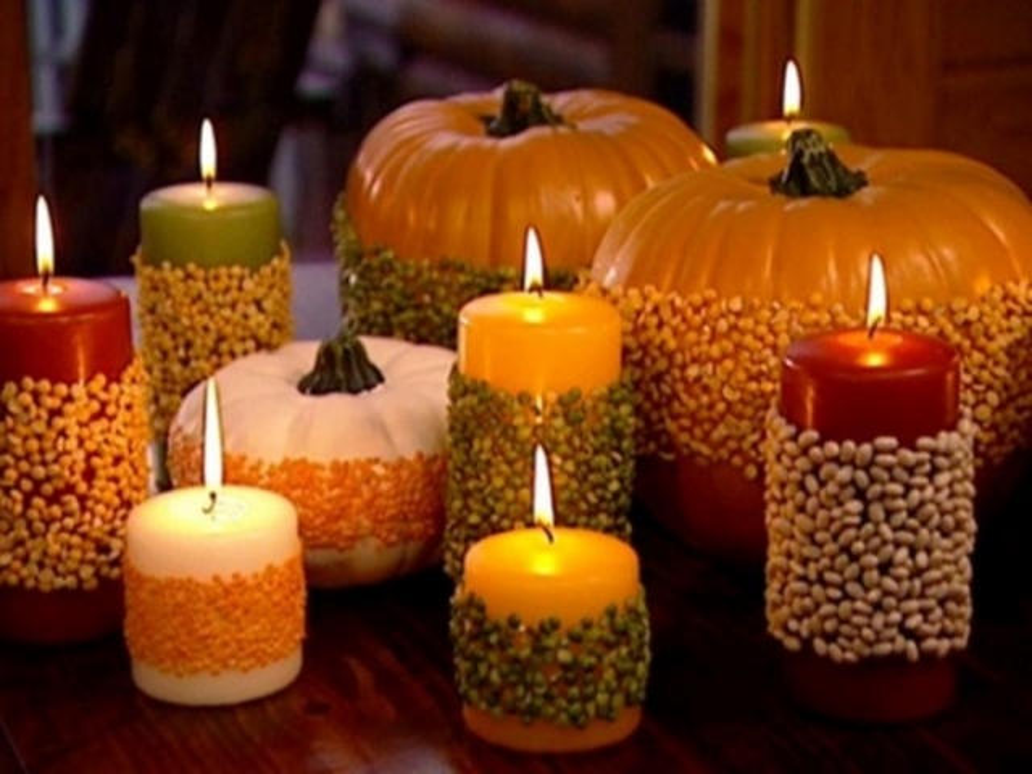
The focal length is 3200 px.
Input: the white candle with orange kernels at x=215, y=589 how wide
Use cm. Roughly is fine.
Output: 8 centimeters
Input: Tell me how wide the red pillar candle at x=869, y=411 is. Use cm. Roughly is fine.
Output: 7 centimeters
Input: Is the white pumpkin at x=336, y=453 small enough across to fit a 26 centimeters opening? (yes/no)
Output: Yes
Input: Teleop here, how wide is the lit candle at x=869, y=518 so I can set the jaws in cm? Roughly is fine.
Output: 9 centimeters
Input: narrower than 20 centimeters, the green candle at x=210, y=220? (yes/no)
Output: Yes
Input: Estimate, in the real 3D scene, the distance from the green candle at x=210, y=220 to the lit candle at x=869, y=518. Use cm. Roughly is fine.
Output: 41 centimeters
